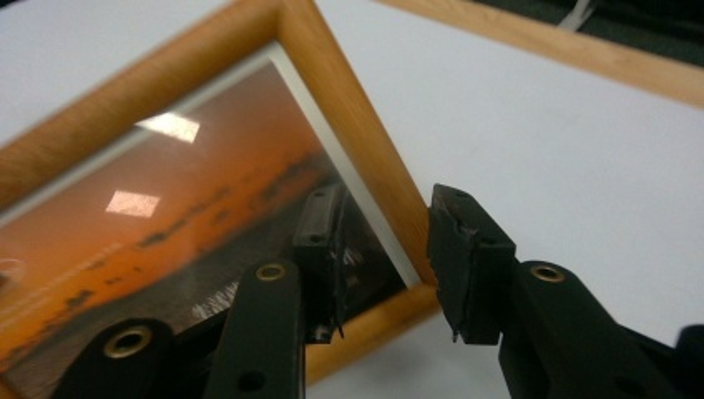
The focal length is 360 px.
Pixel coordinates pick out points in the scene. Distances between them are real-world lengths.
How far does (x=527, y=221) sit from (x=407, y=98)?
0.130 meters

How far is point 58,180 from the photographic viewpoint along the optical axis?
0.171m

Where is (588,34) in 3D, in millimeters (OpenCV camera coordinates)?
(922, -641, 1392)

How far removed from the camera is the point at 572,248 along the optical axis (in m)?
0.202

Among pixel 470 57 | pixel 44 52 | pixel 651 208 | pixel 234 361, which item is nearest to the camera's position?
pixel 234 361

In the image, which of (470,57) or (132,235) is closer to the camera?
(132,235)

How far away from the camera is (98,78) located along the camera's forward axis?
1.031ft

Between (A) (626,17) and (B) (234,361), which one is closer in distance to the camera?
(B) (234,361)

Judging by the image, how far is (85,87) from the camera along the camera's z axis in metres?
0.309

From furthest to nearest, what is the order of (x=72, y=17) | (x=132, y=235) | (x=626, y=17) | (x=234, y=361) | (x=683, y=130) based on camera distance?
(x=626, y=17) → (x=72, y=17) → (x=683, y=130) → (x=132, y=235) → (x=234, y=361)

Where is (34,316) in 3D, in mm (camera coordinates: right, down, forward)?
(-145, 54, 163)

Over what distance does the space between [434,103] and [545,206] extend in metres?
0.112

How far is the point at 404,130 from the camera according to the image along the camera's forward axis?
262mm

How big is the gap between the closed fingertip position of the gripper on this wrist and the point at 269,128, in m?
0.086

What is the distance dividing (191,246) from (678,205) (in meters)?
0.277

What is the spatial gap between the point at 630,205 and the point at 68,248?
0.306m

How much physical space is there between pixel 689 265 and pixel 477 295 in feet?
0.648

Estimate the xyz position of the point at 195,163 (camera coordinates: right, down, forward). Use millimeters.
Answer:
(-75, -17, 172)

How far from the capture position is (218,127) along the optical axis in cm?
17.2

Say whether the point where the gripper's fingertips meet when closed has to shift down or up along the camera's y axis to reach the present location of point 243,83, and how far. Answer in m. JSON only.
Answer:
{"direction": "up", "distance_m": 0.061}

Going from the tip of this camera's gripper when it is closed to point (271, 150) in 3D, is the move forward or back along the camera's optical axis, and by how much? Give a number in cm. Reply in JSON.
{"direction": "forward", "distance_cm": 6.0}

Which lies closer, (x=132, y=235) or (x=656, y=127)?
(x=132, y=235)

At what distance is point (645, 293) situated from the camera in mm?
186

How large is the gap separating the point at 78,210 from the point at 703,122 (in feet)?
1.289

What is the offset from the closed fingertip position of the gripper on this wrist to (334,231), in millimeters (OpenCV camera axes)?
(-13, 1, -31)

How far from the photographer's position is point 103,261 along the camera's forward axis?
168 mm

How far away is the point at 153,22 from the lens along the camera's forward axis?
0.367m
